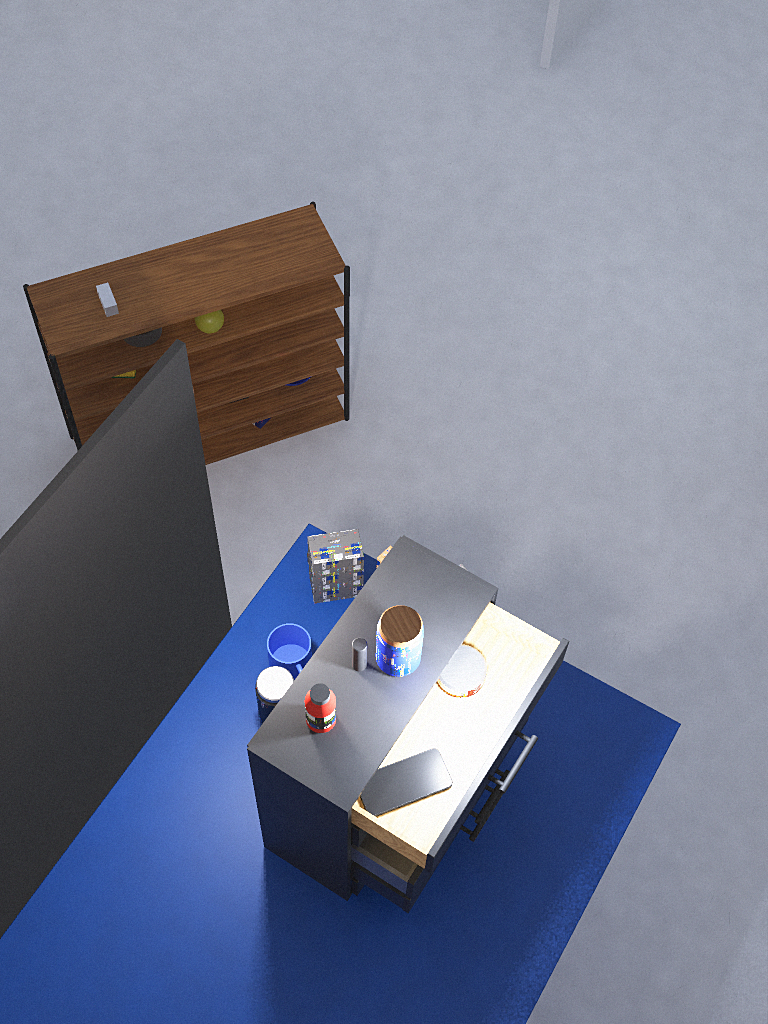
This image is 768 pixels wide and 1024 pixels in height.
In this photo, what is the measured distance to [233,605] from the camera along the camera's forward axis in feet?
11.985

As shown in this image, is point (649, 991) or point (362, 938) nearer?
point (362, 938)

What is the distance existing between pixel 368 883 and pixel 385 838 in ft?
0.983

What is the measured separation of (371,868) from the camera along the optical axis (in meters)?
2.217

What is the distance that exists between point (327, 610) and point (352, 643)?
2.210 feet

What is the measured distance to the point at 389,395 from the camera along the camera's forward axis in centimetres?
403.9

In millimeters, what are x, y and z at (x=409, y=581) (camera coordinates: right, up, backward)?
(42, -115, -2195)

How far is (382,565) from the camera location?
7.250 ft

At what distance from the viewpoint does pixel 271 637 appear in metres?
2.598

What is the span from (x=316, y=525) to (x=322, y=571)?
1181 millimetres

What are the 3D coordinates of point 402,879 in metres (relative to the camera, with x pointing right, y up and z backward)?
(0.030, -0.600, -2.160)

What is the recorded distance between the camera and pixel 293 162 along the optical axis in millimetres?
4545

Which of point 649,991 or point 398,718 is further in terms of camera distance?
point 649,991

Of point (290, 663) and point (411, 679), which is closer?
point (411, 679)

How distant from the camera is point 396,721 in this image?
6.776ft

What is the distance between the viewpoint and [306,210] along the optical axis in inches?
138.41

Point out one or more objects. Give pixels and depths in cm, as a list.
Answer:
- box [335, 565]: 260.6 cm
- cylinder [359, 654]: 205.3 cm

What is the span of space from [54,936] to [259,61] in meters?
3.423
